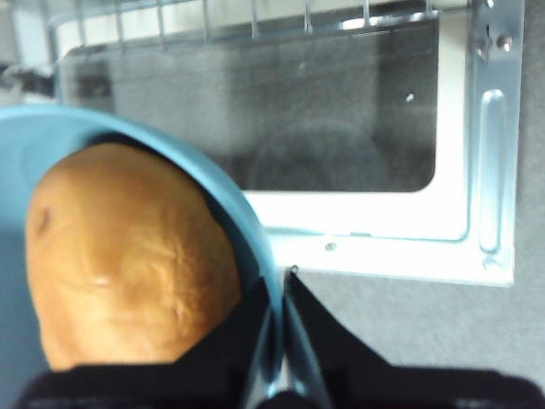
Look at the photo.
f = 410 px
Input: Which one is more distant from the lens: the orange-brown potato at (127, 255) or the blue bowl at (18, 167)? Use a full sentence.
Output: From the camera's viewpoint, the farther of the orange-brown potato at (127, 255) and the blue bowl at (18, 167) is the blue bowl.
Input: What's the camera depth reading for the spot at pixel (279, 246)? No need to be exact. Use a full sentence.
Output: The range from the camera to the spot at pixel (279, 246) is 9 inches.
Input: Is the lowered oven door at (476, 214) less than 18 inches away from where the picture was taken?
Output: yes
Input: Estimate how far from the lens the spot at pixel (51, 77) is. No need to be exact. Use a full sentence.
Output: The spot at pixel (51, 77) appears at a camera distance of 13 inches.
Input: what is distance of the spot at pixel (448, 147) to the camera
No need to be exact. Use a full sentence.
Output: The distance from the camera to the spot at pixel (448, 147) is 8 inches.
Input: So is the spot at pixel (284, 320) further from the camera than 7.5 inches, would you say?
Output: no
